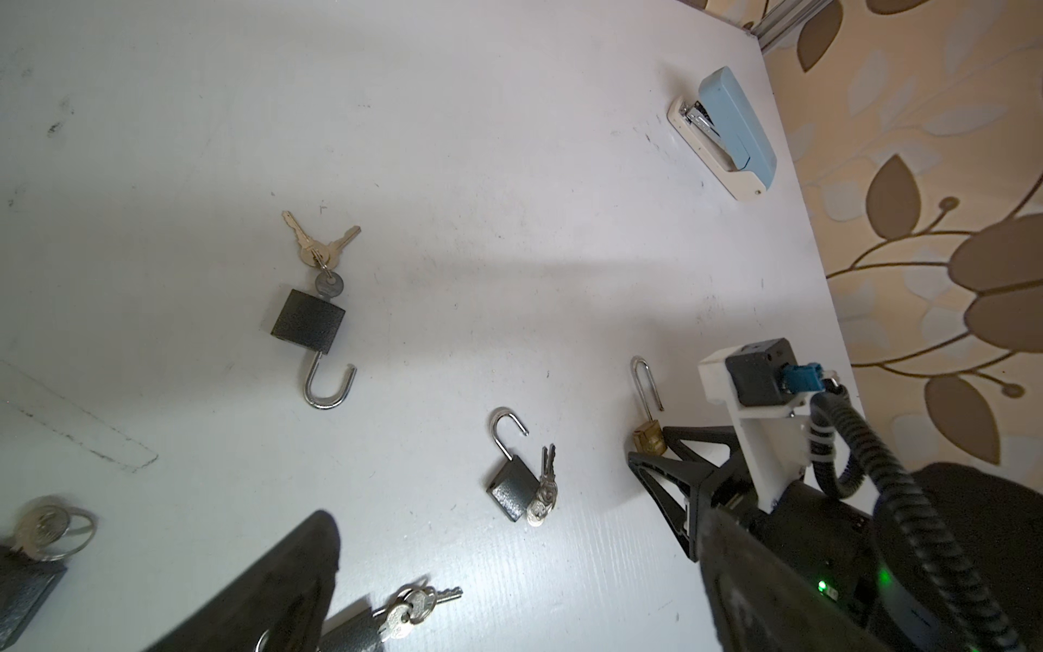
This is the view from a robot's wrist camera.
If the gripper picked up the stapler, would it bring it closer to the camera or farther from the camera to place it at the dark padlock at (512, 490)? closer
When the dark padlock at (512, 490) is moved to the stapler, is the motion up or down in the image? up
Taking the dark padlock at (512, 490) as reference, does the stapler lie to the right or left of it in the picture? right
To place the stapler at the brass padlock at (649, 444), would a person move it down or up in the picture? down
